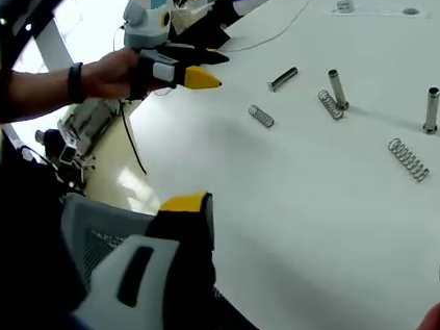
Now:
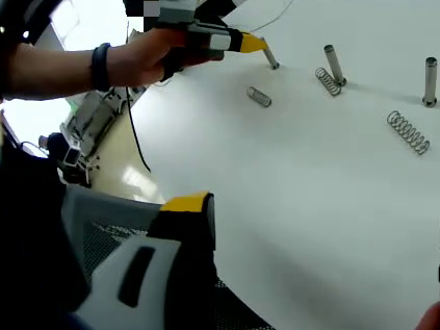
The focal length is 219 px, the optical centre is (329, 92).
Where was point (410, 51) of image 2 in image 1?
[412, 76]
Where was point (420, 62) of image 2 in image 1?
[422, 90]
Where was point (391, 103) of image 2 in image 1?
[392, 129]
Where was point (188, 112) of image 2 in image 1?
[190, 126]
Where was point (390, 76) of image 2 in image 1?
[392, 101]
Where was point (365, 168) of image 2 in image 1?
[365, 193]
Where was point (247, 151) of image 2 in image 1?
[249, 170]
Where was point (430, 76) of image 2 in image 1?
[431, 105]
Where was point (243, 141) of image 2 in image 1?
[245, 160]
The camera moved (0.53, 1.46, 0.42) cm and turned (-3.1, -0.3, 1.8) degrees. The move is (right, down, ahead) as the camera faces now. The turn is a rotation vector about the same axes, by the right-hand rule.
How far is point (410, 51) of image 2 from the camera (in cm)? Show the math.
Match in image 1: (412, 76)
Lens distortion: too large to triangulate
Depth ≈ 29.3 cm
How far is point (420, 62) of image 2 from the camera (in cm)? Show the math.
Match in image 1: (422, 90)
Lens distortion: too large to triangulate
Depth ≈ 27.1 cm
